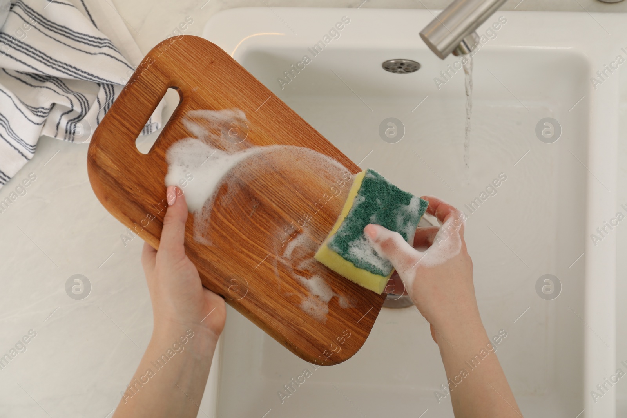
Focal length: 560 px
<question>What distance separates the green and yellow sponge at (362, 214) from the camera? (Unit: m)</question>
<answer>0.487</answer>
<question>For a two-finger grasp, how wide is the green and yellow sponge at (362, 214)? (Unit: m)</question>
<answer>0.068</answer>
